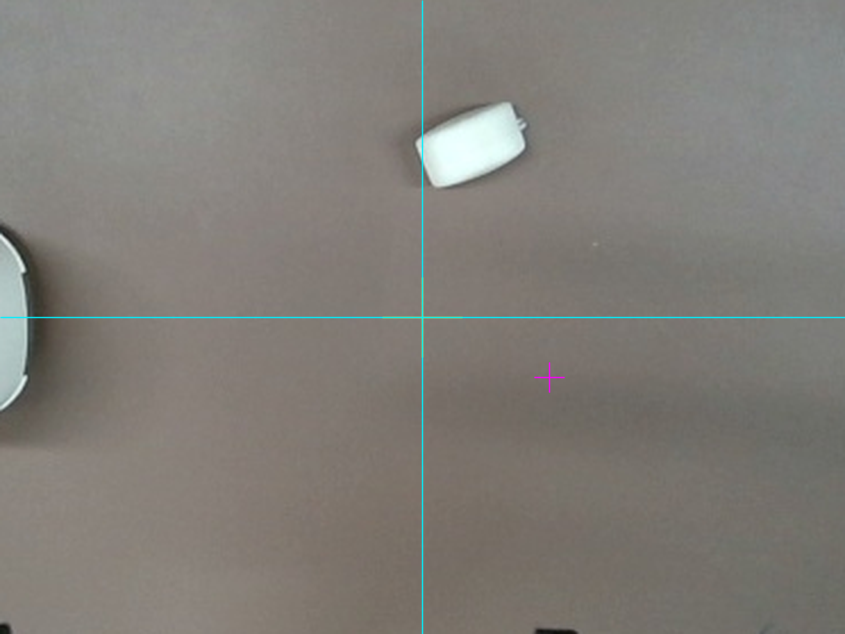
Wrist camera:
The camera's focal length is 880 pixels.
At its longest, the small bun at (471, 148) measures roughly 0.07m.
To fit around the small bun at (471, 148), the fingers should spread 0.04m.
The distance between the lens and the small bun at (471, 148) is 0.53m.
